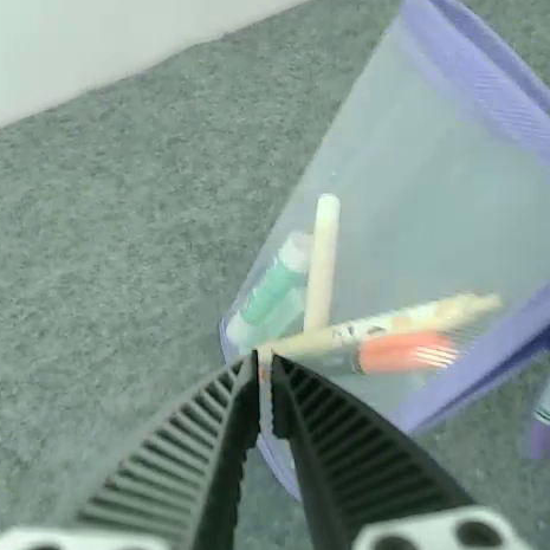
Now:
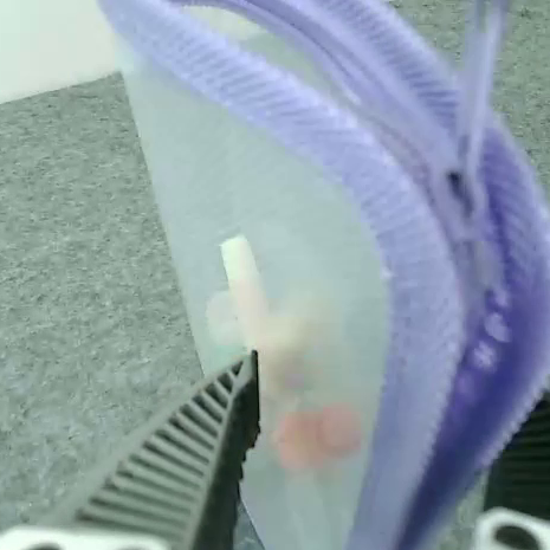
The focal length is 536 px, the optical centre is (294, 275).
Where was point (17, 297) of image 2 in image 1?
[20, 334]
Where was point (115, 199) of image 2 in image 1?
[99, 227]
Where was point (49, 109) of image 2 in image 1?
[26, 138]
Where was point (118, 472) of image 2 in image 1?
on the gripper
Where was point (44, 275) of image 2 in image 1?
[43, 309]
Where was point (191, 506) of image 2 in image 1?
on the gripper
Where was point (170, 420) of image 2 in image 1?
on the gripper
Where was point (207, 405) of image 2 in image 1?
on the gripper
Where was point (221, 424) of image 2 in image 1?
on the gripper
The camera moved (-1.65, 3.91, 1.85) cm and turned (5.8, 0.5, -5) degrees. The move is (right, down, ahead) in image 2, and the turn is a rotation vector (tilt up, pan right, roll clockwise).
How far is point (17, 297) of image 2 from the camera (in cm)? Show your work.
Match in image 1: (20, 334)
Lens distortion: small
Corrected for the turn = (20, 334) rotated by (-5.8, -0.5, 5) degrees = (4, 365)
Disparity in y = 365 - 297 = 68 px
Pixels from centre = 365 - 275 = 90 px
Depth = (focal length * move down - pixels from centre * move ahead) / disparity = (536 * 3.91 - 90 * 1.85) / 68 = (2095.76 - 166.5) / 68 = 1929.26 / 68 = 28.4 cm
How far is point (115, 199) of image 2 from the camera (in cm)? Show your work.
Match in image 1: (99, 227)
Lens distortion: small
Corrected for the turn = (99, 227) rotated by (-5.8, -0.5, 5) degrees = (97, 264)
Disparity in y = 264 - 199 = 65 px
Pixels from centre = 264 - 275 = -11 px
Depth = (focal length * move down - pixels from centre * move ahead) / disparity = (536 * 3.91 - (-11) * 1.85) / 65 = (2095.76 - (-20.35)) / 65 = 2116.11 / 65 = 32.6 cm
